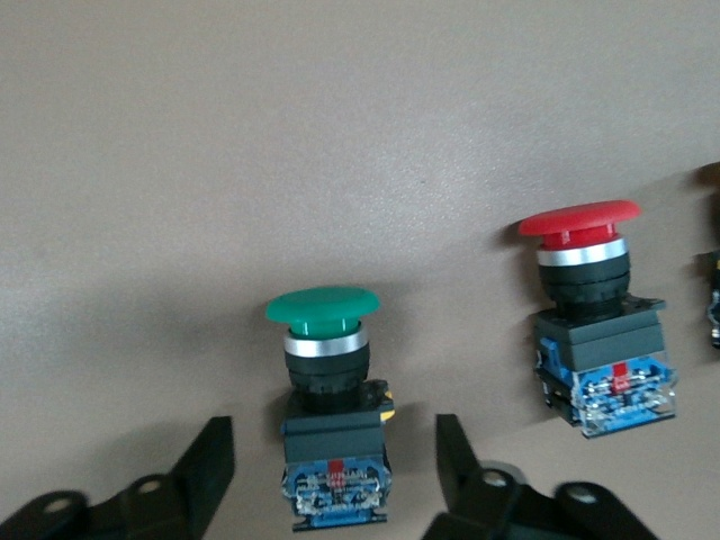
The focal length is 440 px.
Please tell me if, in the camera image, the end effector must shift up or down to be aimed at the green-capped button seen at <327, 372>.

up

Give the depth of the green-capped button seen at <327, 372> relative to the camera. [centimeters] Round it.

around 14 cm

